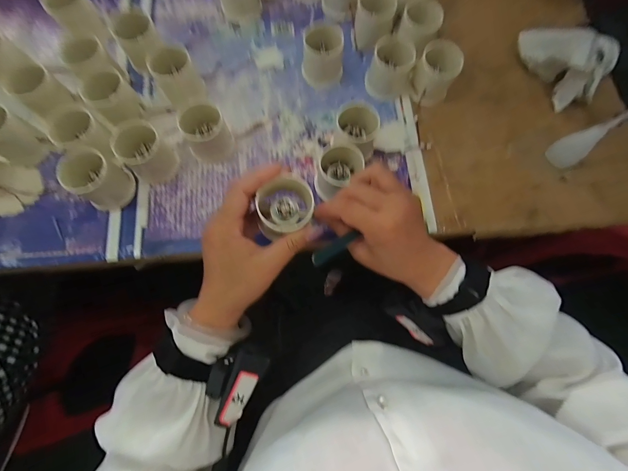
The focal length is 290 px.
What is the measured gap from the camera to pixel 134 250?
1.116ft

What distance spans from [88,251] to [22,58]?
10.35 inches

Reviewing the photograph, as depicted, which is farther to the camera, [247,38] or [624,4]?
[624,4]

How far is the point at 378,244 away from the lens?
0.852 ft

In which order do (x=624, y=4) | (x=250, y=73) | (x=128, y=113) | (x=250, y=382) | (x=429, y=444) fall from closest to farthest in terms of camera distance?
(x=429, y=444) < (x=250, y=382) < (x=128, y=113) < (x=250, y=73) < (x=624, y=4)

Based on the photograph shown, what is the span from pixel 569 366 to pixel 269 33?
0.530 meters

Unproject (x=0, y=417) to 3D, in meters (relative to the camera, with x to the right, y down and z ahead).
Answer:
(-0.489, 0.284, 0.451)

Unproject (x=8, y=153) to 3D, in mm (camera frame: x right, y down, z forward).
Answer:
(-367, -99, 347)

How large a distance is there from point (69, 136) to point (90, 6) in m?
0.192

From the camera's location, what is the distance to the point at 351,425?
23.1cm

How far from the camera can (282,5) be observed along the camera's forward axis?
0.424 m

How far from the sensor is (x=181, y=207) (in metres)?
0.356

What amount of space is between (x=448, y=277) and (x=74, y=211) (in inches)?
17.01

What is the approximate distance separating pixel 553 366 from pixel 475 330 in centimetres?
7.5

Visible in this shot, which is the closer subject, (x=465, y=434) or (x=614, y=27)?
(x=465, y=434)

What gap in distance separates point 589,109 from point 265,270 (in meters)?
0.489

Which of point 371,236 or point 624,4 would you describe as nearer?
point 371,236

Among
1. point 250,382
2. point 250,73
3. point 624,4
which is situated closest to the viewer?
point 250,382

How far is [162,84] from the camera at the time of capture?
362 millimetres

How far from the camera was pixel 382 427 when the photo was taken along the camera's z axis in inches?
8.92

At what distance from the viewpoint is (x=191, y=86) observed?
1.229ft

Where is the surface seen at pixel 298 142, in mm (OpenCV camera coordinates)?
(-20, -123, 380)

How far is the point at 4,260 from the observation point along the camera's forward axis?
33.7 centimetres
